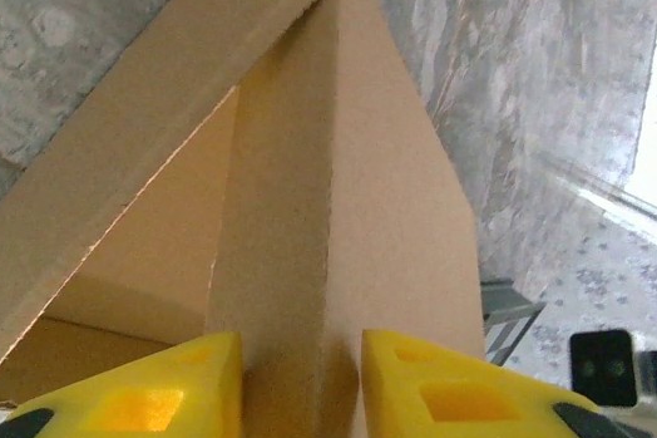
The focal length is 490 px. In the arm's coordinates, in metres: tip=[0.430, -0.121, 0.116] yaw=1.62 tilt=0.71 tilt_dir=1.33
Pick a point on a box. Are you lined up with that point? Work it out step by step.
Box: at (251, 180)
Going straight down, the gripper lands at: (298, 356)
Error right in the image ≈ 0.016 m, ignoring height (the point only appears left of the landing spot because of the viewpoint)
Error up in the image ≈ 0.014 m
Image right, in the arm's axes = (cos(yaw), sin(yaw)) = (cos(1.62), sin(1.62)) = (-0.049, 0.999)
Image up, in the arm's axes = (-sin(yaw), cos(yaw)) = (-0.999, -0.049)
Move = error right × image right + error up × image up = 0.016 × (-0.049, 0.999) + 0.014 × (-0.999, -0.049) = (-0.015, 0.015) m
Target = tip + move = (0.430, -0.121) + (-0.015, 0.015) = (0.415, -0.106) m
Length of the move = √((-0.015)² + 0.015²) = 0.021 m
Lined up (within 0.02 m)? 0.021 ≥ 0.02, so no
